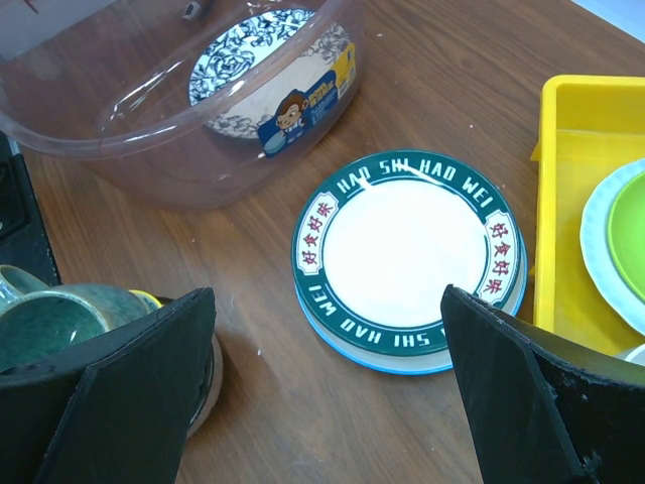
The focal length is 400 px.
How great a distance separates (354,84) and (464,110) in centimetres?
12.8

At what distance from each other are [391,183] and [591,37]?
1.023 feet

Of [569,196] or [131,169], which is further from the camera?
[569,196]

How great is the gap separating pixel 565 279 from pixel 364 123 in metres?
0.270

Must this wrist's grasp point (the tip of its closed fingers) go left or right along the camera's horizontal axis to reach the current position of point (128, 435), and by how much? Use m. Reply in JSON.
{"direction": "left", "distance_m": 0.043}

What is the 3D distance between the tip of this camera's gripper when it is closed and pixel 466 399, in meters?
0.059

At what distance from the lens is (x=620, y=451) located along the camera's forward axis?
2.37 inches

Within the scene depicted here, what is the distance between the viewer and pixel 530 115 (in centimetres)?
43.1

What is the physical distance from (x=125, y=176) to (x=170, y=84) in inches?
10.98

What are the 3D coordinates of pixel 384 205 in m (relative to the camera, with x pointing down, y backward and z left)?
(-0.042, -0.387, -0.052)

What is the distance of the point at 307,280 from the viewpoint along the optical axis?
0.357 m

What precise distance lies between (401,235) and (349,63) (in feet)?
0.617

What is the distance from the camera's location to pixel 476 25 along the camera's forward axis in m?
0.497

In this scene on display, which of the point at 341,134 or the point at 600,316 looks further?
the point at 341,134

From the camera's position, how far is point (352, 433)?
0.337 meters

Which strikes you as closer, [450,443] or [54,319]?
[54,319]

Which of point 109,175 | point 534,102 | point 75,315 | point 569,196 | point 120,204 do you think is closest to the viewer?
point 75,315

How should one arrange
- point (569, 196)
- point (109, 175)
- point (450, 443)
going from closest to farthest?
1. point (450, 443)
2. point (109, 175)
3. point (569, 196)

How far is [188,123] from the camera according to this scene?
29.9 centimetres

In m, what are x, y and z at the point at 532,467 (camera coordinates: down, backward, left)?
(0.046, -0.083, -0.043)

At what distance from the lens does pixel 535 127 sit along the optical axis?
1.389 feet

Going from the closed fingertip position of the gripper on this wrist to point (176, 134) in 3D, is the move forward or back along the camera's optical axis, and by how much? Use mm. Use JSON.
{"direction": "forward", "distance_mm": 151}

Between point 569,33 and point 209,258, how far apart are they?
1.627ft

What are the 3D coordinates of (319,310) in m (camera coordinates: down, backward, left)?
(0.053, -0.342, 0.009)

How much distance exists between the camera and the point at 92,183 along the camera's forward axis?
505 millimetres

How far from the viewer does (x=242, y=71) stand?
522 millimetres

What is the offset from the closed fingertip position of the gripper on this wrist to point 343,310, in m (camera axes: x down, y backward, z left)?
(0.036, -0.197, -0.012)
